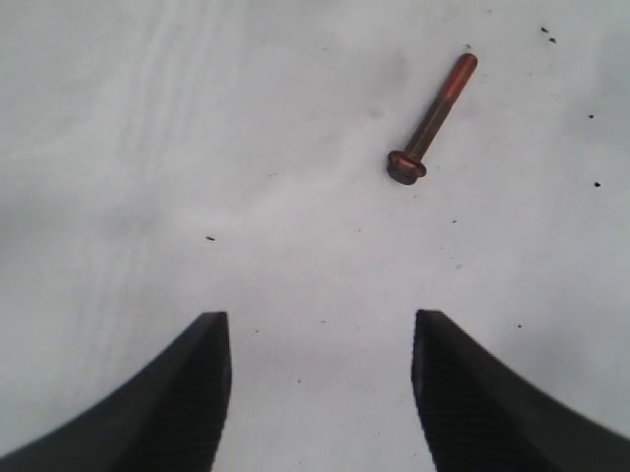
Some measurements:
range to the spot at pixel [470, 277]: 11.4 inches
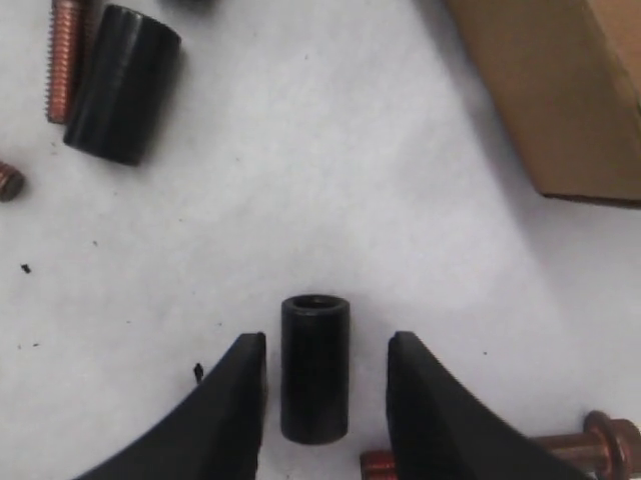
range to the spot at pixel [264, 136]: 5.3 inches
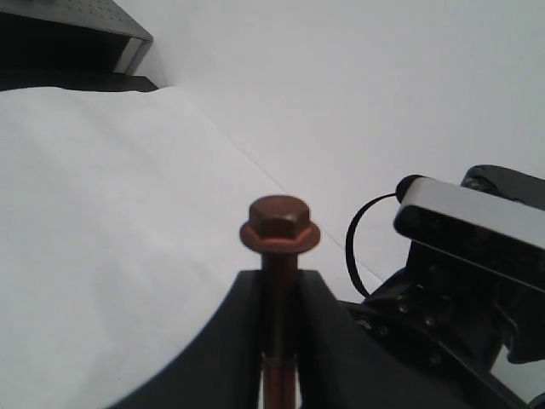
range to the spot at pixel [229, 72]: 28.9 inches
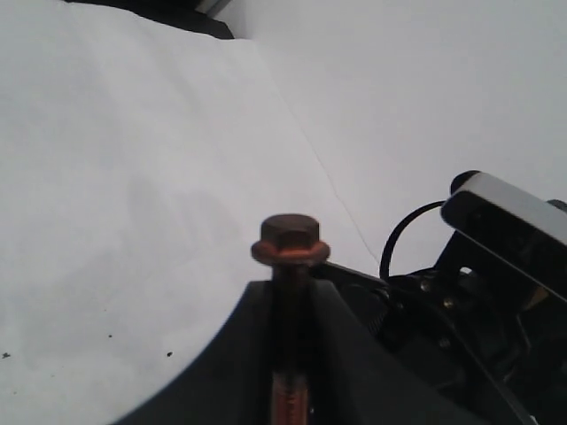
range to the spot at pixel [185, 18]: 26.4 inches
